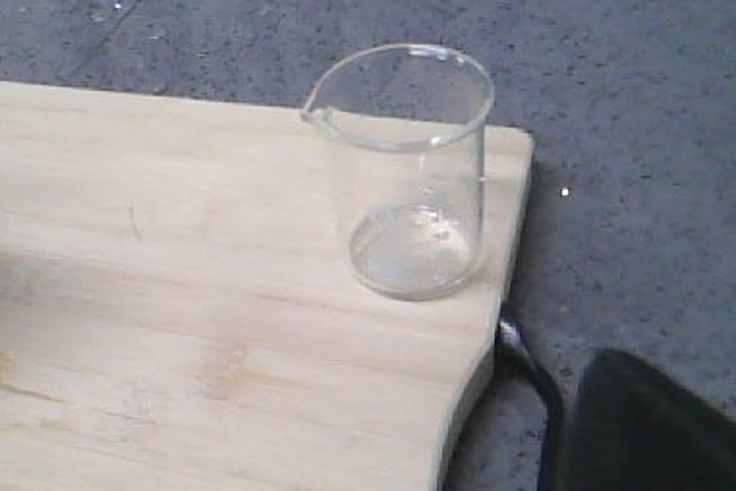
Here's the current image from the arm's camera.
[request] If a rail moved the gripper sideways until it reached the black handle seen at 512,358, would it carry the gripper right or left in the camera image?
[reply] Right.
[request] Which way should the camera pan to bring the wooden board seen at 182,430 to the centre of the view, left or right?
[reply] Left.
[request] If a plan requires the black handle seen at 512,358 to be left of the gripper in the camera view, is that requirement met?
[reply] No.
